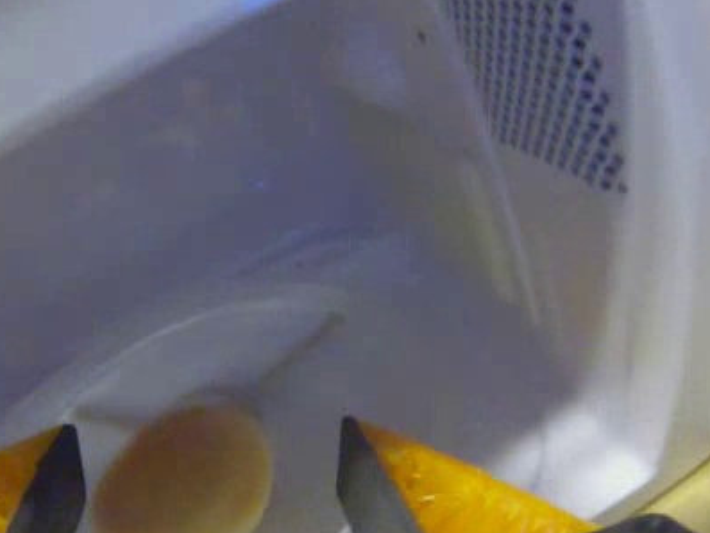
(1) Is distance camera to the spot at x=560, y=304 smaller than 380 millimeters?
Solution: yes
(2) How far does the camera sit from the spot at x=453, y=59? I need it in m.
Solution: 0.134 meters, roughly.
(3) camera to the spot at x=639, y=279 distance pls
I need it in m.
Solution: I'd estimate 0.115 meters.
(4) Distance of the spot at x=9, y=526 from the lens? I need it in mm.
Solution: About 87 millimeters from the camera.
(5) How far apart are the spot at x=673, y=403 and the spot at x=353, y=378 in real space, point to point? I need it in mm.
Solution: 134 millimeters
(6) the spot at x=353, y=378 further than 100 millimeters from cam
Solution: yes
